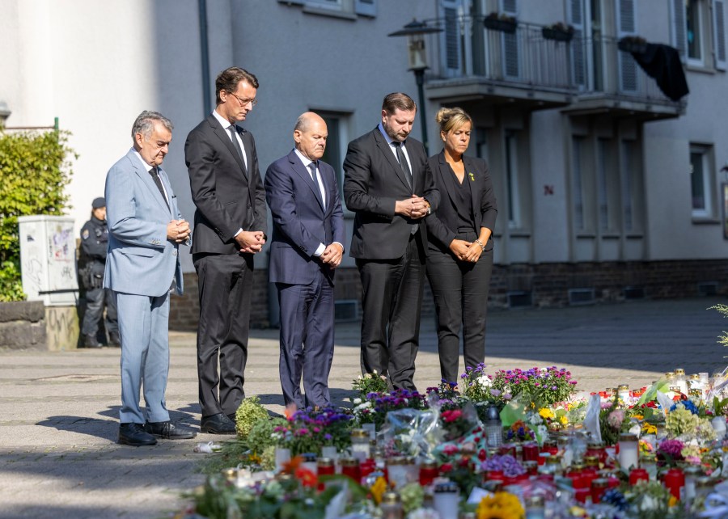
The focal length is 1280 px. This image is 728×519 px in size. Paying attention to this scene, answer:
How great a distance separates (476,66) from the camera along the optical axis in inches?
981

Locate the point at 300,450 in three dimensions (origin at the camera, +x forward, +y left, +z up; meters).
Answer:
(5.90, 0.29, -0.88)

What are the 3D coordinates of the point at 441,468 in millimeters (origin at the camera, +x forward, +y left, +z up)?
(5312, -320, -866)

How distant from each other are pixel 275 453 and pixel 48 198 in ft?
41.2

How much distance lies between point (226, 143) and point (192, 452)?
199 centimetres

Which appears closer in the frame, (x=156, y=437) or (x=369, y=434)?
(x=369, y=434)

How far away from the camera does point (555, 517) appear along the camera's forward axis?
453 centimetres

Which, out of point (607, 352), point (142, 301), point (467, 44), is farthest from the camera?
point (467, 44)

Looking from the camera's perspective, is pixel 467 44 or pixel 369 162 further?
pixel 467 44

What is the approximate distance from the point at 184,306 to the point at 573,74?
11195 mm

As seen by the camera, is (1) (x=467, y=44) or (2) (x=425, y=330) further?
(1) (x=467, y=44)

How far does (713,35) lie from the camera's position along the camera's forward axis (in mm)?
31734

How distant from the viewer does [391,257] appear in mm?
8562

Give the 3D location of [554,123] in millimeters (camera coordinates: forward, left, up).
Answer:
(27016, -4014, 2872)

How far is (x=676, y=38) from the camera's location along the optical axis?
3066cm

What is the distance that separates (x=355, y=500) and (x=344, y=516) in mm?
226

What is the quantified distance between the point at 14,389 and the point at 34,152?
22.1 feet

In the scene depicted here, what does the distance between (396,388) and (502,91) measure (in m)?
16.1

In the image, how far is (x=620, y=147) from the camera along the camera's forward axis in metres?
28.8

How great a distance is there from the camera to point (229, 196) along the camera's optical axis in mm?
8039

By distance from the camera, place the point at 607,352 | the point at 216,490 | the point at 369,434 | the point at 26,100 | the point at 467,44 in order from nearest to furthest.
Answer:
the point at 216,490 < the point at 369,434 < the point at 607,352 < the point at 26,100 < the point at 467,44

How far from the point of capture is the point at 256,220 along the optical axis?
8.19m

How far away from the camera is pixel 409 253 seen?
8.79 meters
